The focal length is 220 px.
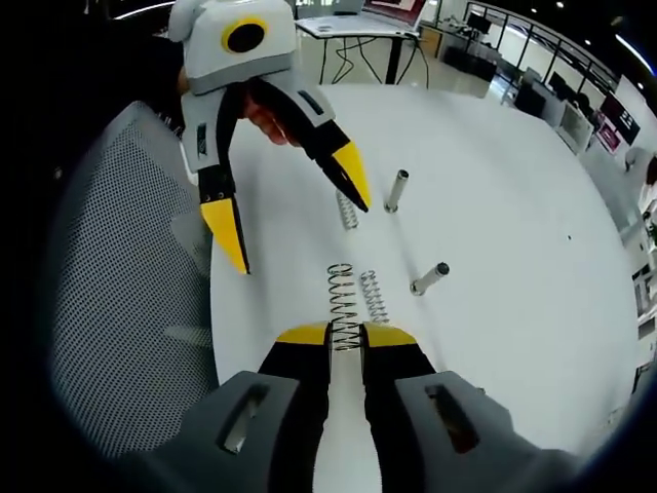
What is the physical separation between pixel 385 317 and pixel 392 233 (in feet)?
0.322

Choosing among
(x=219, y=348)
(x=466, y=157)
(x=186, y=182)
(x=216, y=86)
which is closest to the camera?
(x=216, y=86)

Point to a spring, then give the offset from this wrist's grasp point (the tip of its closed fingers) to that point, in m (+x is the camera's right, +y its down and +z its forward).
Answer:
(343, 292), offset (0.002, -0.009, 0.082)

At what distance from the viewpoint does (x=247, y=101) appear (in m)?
0.141

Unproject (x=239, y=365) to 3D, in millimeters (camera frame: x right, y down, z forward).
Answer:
(-90, 116, 161)

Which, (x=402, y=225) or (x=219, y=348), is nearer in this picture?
(x=219, y=348)

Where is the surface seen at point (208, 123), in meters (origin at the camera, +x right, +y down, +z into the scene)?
(-0.082, -0.073, 0.108)

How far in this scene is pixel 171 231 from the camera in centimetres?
19.5

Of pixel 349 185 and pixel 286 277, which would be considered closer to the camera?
pixel 349 185

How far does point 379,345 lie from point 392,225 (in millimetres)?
183

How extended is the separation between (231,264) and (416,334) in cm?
20.4

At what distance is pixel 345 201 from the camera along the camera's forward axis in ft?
0.862

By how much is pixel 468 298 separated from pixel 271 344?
21.2cm

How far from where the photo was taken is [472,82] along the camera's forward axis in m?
2.333

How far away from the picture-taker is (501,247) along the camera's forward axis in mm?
247

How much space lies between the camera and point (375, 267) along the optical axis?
22.3cm

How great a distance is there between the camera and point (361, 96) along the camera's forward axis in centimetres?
42.5

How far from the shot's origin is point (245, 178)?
0.925 ft
